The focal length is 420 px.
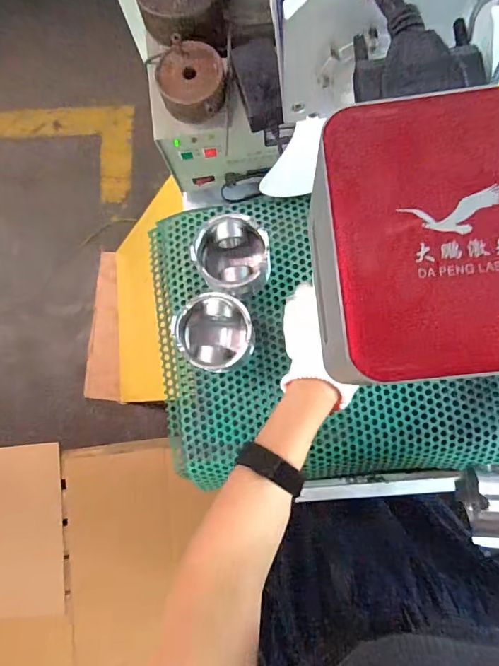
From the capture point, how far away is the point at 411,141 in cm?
17.5

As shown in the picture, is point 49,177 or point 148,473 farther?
point 49,177

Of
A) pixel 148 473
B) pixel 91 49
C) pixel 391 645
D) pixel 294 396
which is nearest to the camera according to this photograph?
pixel 391 645

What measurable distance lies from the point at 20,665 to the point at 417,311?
180.0cm

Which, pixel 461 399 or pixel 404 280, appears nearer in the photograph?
pixel 404 280

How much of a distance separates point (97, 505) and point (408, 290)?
49.26 inches

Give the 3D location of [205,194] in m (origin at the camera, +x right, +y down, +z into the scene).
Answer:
(-0.067, -0.209, 0.634)

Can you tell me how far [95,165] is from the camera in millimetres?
1518

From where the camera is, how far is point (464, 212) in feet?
0.558

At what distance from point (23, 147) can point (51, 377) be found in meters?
0.824

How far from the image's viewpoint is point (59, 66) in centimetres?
199.0

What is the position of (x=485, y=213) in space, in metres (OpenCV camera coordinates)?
(0.095, -0.048, 0.169)

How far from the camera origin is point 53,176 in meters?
1.496

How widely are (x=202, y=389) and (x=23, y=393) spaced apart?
3.575 ft

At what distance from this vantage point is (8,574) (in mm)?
1371

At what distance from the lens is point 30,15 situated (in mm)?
1872

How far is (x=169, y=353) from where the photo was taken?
23.17 inches

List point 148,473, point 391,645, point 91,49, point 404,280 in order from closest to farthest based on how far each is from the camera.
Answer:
point 404,280, point 391,645, point 148,473, point 91,49

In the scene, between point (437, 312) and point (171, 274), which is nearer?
point (437, 312)

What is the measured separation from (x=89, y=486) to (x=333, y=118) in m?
1.258

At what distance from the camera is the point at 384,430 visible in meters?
0.544

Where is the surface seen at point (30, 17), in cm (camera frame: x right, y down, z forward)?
(-97.5, -140.7, 187.5)

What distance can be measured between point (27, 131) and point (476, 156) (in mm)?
1775
